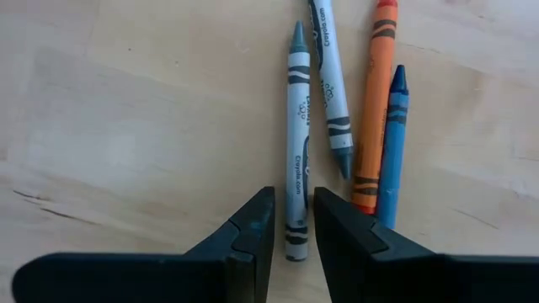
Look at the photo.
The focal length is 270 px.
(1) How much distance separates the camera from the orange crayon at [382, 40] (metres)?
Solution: Approx. 0.101 m
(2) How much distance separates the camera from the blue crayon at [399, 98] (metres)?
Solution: Approx. 0.102 m
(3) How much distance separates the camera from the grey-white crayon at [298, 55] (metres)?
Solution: Approx. 0.099 m
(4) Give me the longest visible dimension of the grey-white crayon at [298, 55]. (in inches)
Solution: Approx. 3.5 in
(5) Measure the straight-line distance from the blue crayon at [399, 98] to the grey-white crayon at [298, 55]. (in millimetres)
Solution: Approx. 41 mm
